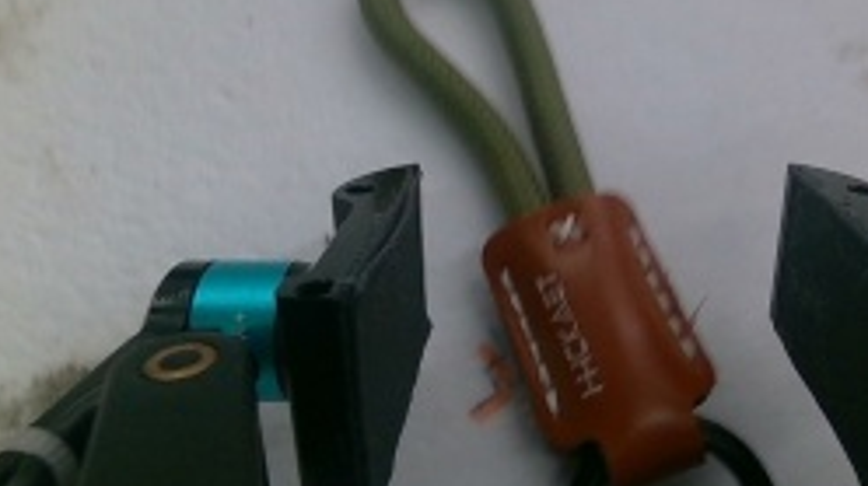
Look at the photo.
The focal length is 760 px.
Operator: Check the length of the orange tag.
Robot: 0.040 m
Operator: To pick up the orange tag, how wide is it across?
Robot: 0.023 m
